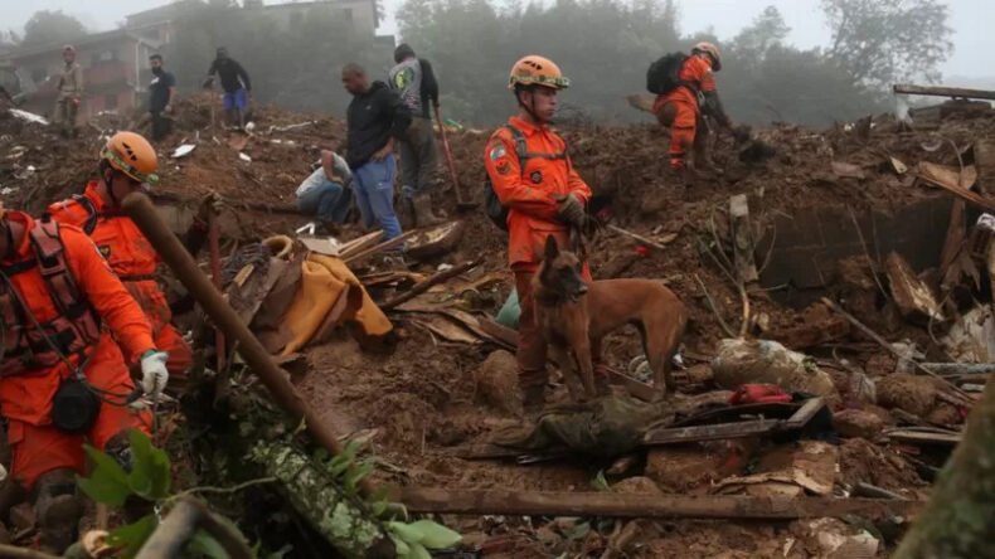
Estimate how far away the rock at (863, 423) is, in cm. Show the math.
Opposite edges: (832, 421), (886, 423)
True size ≈ 31.6 cm
Size in the image = √((886 - 832)² + (423 - 421)²) = 54 px
Focal length ≈ 920 px
Depth = focal length · true size / size in the image = 920 · 31.6 / 54 = 538.4 cm
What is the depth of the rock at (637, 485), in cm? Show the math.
Opposite edges: (610, 487), (662, 490)
True size ≈ 27.2 cm
Size in the image = √((662 - 610)² + (490 - 487)²) = 52 px
Depth = focal length · true size / size in the image = 920 · 27.2 / 52 = 481.2 cm
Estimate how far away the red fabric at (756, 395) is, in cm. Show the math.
Opposite edges: (729, 398), (792, 396)
True size ≈ 37.0 cm
Size in the image = √((792 - 729)² + (398 - 396)²) = 63 px
Depth = focal length · true size / size in the image = 920 · 37.0 / 63 = 540.3 cm
